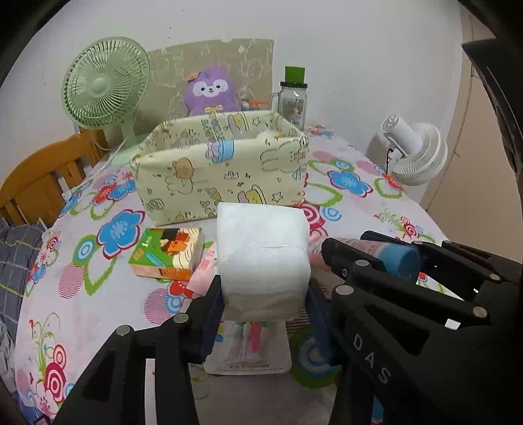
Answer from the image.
[request] To get to the cream cartoon-print fabric box at pixel 195,162, what vertical direction in the photo does the white soft tissue pack need to move in?
[reply] up
[request] Is the white soft tissue pack narrow enough to fit in a gripper that opens to 3 in? (yes/no)
[reply] yes
[request] Imagine the robot picked up the cream cartoon-print fabric box at pixel 195,162 and placed it at the white soft tissue pack. Would it have moved the object closer to the camera or farther from the camera?
[reply] closer
